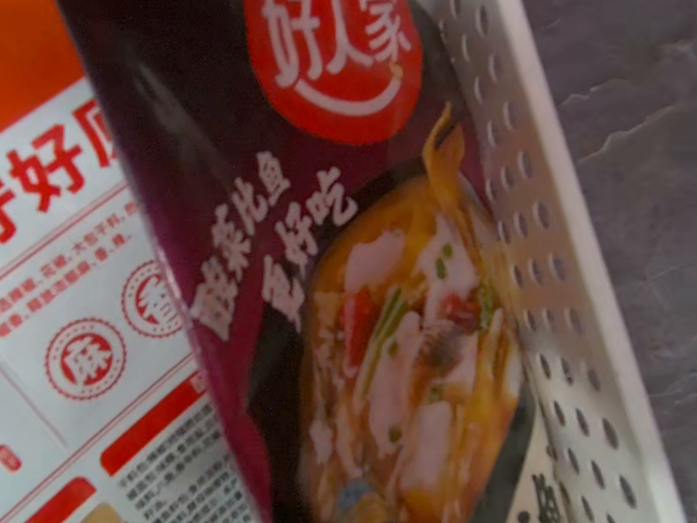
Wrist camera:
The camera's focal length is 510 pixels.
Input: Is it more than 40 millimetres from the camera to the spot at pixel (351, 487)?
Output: yes
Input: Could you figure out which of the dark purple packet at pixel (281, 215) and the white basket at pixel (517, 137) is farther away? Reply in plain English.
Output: The white basket is further away.
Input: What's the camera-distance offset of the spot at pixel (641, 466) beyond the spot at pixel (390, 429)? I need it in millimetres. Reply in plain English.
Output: The gap is 51 millimetres.
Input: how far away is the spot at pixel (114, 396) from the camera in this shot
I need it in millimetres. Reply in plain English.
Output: The spot at pixel (114, 396) sits about 92 millimetres away.
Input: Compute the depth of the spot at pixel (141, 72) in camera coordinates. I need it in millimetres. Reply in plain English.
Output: Around 62 millimetres.
